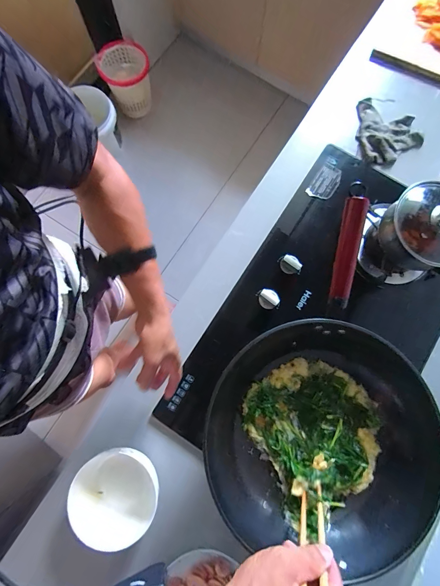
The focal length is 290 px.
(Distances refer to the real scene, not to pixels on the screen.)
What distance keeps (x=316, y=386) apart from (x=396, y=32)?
2.903 ft

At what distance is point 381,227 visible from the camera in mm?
568

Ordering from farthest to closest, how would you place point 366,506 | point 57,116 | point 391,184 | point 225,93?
point 225,93 > point 391,184 > point 366,506 > point 57,116

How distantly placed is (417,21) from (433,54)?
10.3 centimetres

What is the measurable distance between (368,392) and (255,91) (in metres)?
1.65

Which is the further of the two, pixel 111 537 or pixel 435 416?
pixel 111 537

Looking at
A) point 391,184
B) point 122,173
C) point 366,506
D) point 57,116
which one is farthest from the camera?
point 391,184

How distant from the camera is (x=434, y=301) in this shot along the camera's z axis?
646 millimetres

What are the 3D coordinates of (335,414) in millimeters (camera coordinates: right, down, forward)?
(196, 205, 485)

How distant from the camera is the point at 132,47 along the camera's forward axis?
4.107 ft

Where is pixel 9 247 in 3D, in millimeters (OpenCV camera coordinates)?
(-182, -40, 248)

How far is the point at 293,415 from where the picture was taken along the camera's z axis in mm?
493

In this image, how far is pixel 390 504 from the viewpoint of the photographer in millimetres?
435

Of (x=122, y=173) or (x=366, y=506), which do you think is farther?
(x=366, y=506)

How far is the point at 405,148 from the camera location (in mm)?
672

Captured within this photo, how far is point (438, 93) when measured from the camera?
0.72m

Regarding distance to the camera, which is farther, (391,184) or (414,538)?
(391,184)

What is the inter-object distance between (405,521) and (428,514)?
1.28 inches

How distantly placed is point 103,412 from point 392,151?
3.628ft

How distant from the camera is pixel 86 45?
1.74 metres

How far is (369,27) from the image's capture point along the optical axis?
2.323ft

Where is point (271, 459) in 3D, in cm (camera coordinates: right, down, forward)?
(8.7, 28.2, 48.4)

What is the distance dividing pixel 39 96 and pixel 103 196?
13.3 cm
